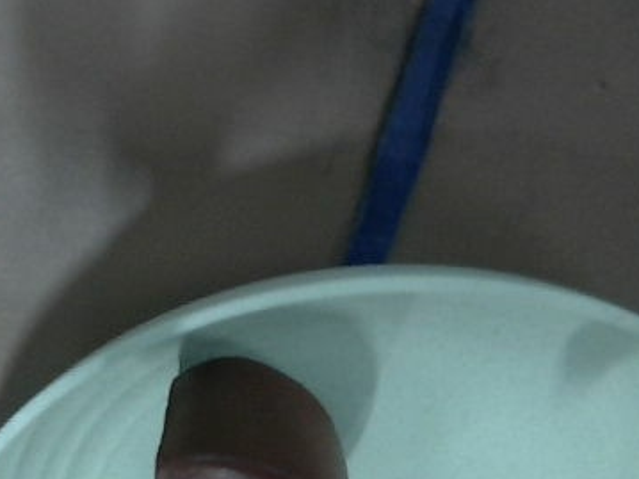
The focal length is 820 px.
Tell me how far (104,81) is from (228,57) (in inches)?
0.89

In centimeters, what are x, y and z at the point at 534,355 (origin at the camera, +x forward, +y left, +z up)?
(18.1, -4.7, -2.5)

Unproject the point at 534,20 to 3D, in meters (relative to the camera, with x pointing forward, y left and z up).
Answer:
(0.148, -0.037, 0.038)

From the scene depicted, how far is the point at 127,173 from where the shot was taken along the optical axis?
157mm

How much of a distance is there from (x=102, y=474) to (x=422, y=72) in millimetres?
119

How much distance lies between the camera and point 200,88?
149mm

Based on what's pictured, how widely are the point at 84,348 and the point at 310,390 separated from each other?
51mm

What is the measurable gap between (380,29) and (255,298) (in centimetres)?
5.1

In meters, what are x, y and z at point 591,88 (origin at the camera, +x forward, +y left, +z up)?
(0.156, -0.049, 0.027)

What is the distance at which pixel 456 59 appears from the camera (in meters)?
0.151

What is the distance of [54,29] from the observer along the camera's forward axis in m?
0.142

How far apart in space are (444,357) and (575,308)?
4.0 centimetres

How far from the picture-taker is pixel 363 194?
0.164 meters

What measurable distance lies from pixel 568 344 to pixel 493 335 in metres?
0.015

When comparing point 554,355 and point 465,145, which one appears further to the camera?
point 554,355

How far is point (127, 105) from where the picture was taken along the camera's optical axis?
5.91 inches

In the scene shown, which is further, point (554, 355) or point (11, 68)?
point (554, 355)

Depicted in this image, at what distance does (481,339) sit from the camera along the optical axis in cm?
17.8

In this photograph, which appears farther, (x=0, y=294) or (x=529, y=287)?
(x=0, y=294)

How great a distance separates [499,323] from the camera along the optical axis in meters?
0.173

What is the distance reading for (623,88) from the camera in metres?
0.156
